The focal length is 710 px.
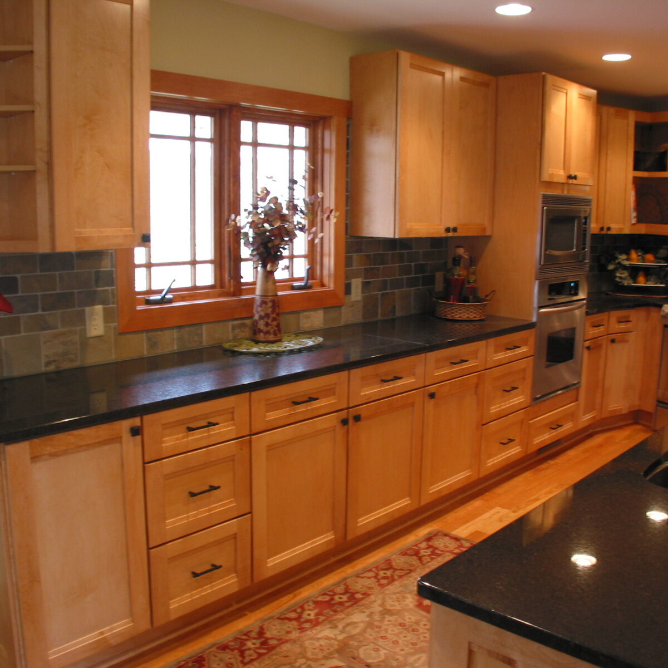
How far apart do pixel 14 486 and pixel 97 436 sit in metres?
0.26

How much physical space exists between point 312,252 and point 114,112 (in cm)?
151

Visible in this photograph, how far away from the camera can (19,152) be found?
7.04ft

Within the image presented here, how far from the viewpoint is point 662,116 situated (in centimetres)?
511

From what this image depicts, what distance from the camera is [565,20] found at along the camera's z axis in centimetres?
322

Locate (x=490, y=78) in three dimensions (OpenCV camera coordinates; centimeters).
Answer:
(87, -142, 391)

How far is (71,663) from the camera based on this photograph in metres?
2.12

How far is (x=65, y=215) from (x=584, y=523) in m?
1.69

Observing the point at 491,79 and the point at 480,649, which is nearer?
the point at 480,649

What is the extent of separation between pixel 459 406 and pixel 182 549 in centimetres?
162

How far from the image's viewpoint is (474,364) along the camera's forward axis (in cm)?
350

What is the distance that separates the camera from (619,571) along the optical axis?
117cm

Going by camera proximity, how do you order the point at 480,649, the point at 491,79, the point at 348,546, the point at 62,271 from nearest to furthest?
1. the point at 480,649
2. the point at 62,271
3. the point at 348,546
4. the point at 491,79

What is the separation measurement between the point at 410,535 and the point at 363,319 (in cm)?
115

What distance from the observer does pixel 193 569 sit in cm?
239

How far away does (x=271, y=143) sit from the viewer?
131 inches

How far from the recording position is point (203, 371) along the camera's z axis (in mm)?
2602

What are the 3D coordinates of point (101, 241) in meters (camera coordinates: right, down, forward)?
(-0.75, -0.30, 2.28)

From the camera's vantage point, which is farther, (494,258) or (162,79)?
(494,258)

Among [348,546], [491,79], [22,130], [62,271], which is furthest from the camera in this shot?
[491,79]

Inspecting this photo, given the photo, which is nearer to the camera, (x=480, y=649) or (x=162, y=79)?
(x=480, y=649)

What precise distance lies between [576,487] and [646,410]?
12.6 ft

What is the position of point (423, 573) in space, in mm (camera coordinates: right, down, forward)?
(368, 978, 2889)
